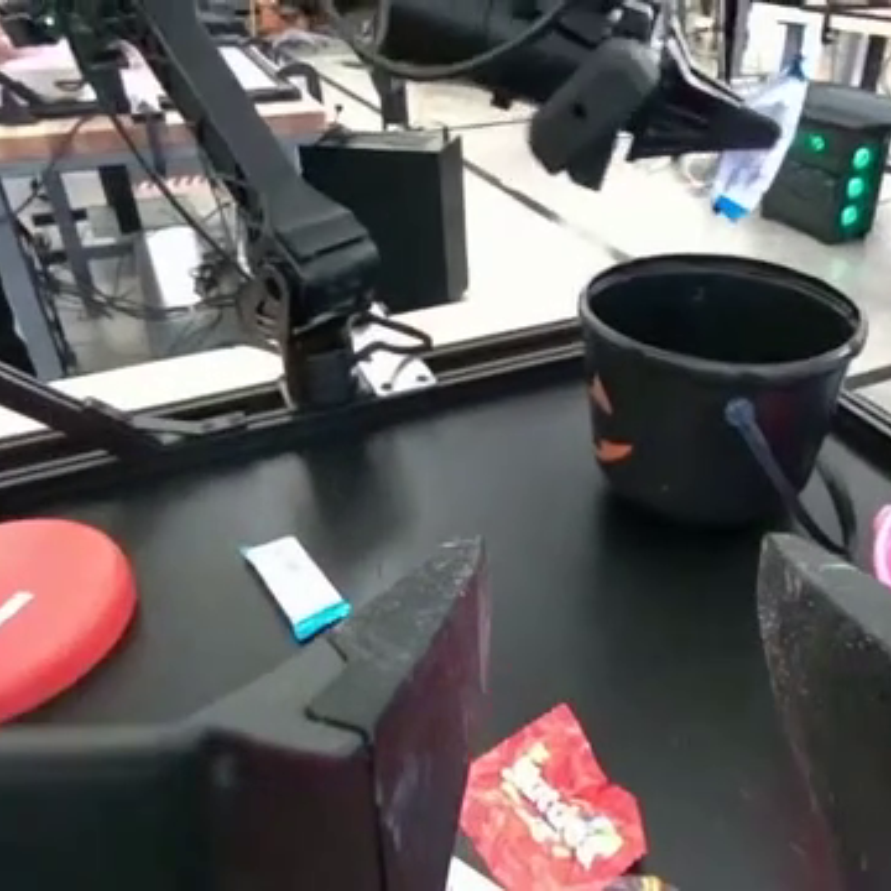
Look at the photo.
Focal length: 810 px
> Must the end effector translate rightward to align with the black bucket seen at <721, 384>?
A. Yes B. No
A
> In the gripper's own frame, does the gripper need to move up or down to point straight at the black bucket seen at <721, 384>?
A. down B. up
A
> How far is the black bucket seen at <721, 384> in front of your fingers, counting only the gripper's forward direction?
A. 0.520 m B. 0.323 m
B
